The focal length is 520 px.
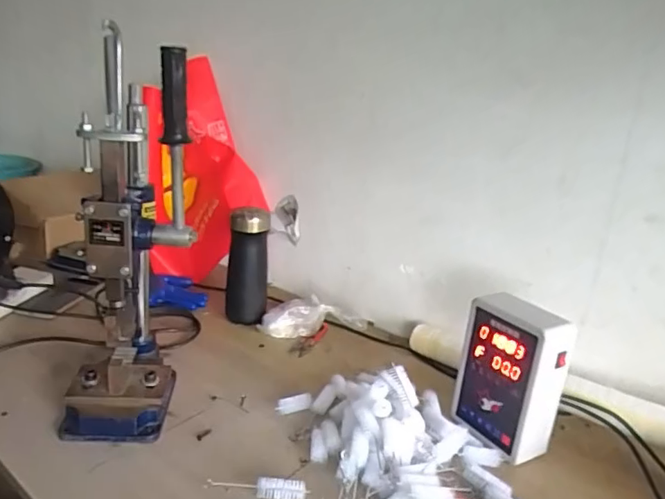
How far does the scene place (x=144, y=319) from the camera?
2.508ft

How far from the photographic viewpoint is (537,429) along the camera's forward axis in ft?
2.144

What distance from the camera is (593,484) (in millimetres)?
636

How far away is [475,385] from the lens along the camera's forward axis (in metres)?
0.690

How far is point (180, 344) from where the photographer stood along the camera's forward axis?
2.759ft

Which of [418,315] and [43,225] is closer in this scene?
[418,315]

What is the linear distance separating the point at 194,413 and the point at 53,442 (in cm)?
16.8

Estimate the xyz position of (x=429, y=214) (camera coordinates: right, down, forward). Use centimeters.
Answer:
(16.3, -6.0, 89.2)

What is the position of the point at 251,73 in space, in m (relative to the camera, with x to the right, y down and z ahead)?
(-0.139, -0.297, 0.865)

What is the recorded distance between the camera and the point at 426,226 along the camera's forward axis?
902 millimetres

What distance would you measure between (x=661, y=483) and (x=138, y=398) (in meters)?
0.637

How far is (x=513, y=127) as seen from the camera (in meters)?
0.763

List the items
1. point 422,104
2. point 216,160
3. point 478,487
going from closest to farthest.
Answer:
point 478,487
point 422,104
point 216,160

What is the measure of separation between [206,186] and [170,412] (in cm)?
53.6

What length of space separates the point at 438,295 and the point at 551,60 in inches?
16.00

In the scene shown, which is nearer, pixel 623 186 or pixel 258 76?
pixel 623 186

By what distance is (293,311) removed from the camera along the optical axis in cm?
90.5

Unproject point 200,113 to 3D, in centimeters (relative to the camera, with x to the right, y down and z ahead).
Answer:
(-27.6, -28.3, 105.6)

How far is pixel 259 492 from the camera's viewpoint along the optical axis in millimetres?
546

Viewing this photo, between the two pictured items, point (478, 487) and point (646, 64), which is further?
point (646, 64)

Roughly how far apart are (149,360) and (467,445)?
439 mm

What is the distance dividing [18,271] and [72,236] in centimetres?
20.0

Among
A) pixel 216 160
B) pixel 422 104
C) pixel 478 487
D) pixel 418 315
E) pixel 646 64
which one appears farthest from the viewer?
pixel 216 160
